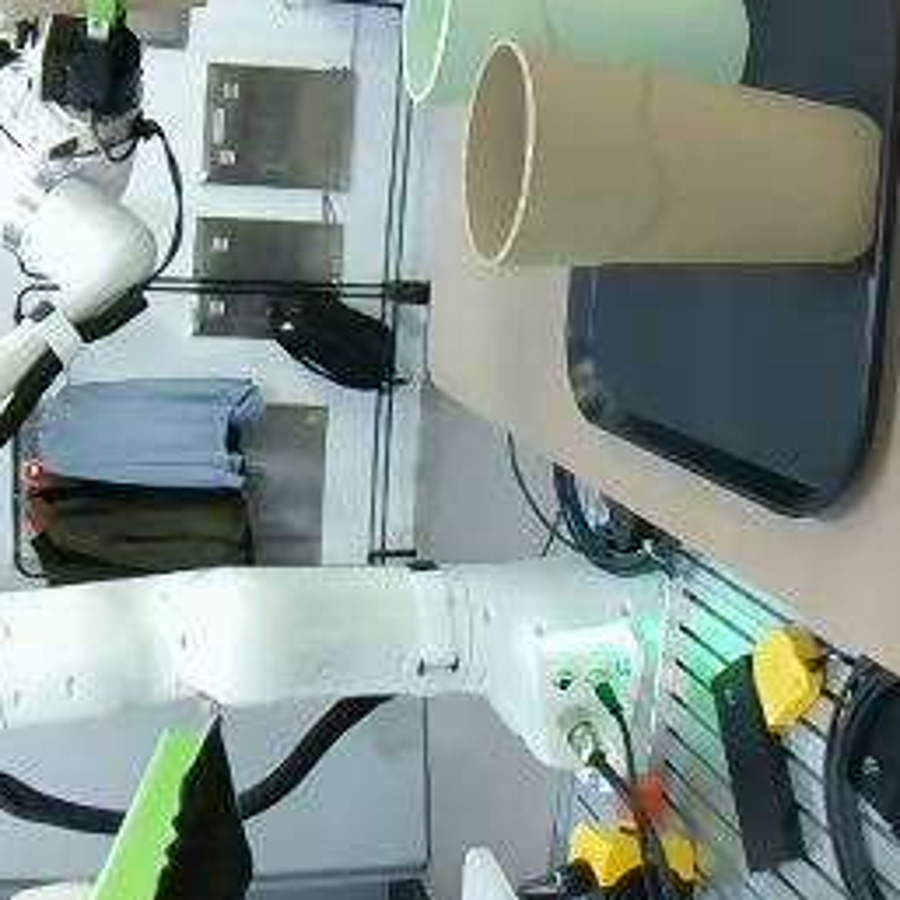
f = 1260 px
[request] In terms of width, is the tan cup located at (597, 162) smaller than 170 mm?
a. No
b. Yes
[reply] b
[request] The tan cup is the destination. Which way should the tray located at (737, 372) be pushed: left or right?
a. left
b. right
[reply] a
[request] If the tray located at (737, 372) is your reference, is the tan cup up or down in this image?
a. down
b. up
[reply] b
